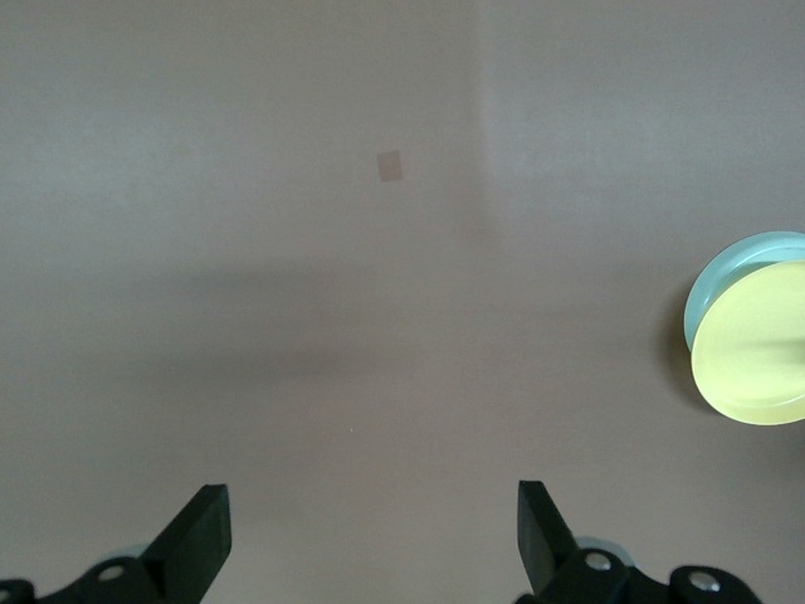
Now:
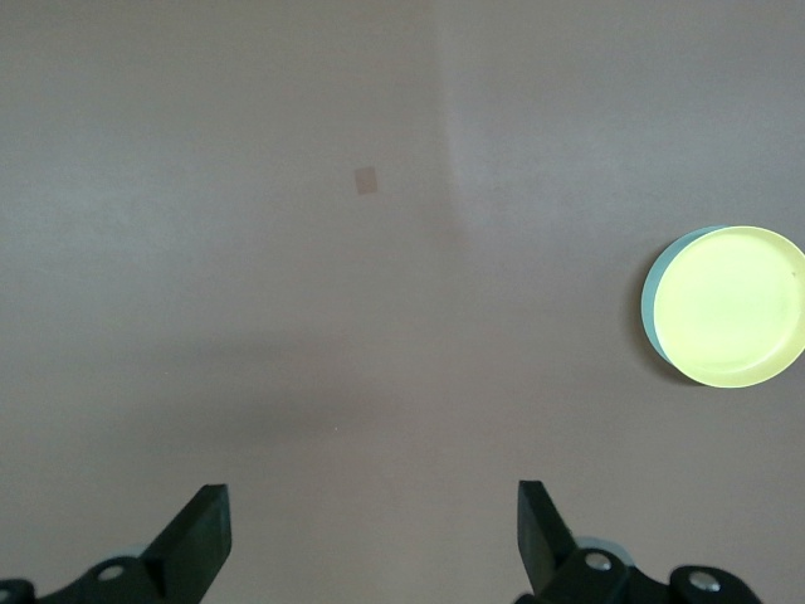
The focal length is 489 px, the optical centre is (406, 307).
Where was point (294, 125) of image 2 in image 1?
[311, 101]
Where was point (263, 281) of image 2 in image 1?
[275, 273]
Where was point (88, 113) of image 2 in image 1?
[81, 82]
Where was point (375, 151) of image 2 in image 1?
[401, 133]
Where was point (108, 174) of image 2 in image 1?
[105, 151]
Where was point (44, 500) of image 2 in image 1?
[52, 489]
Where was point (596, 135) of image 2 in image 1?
[651, 121]
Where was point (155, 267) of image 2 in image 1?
[159, 255]
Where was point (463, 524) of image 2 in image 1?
[481, 528]
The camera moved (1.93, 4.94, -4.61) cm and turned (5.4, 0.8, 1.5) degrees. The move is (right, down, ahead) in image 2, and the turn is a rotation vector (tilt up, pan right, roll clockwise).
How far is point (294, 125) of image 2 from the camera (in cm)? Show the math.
In image 1: (311, 101)
Lens distortion: small
Without the rotation = (311, 101) rotated by (-5.4, -0.8, -1.5) degrees = (303, 155)
Disparity in y = 155 - 125 = 30 px
Pixels from centre = 155 - 307 = -152 px
Depth = (focal length * move down - pixels from centre * move ahead) / disparity = (489 * 4.94 - (-152) * (-4.61)) / 30 = (2415.66 - 700.72) / 30 = 1714.94 / 30 = 57.2 cm
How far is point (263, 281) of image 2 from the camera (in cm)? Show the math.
In image 1: (275, 273)
Lens distortion: small
Without the rotation = (275, 273) rotated by (-5.4, -0.8, -1.5) degrees = (268, 323)
Disparity in y = 323 - 281 = 42 px
Pixels from centre = 323 - 307 = 16 px
Depth = (focal length * move down - pixels from centre * move ahead) / disparity = (489 * 4.94 - 16 * (-4.61)) / 42 = (2415.66 - (-73.76)) / 42 = 2489.42 / 42 = 59.3 cm
